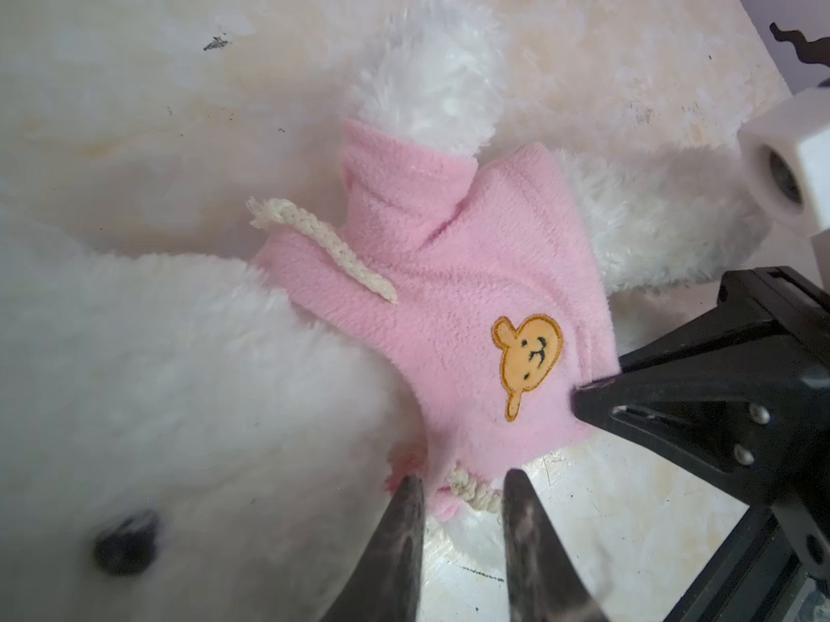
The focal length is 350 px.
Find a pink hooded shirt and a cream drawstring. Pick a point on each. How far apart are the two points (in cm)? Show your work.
Pink hooded shirt: at (492, 333), depth ~ 12.1 cm
Cream drawstring: at (312, 225), depth ~ 10.3 cm
Difference across the image ~ 6.3 cm
Depth difference = 12.1 - 10.3 = 1.8 cm
Straight-line distance = sqrt(difference across the image**2 + depth difference**2) = sqrt(6.3**2 + 1.8**2) = 6.6 cm
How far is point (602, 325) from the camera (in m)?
0.142
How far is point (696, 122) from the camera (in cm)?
33.9
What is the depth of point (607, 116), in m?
0.299
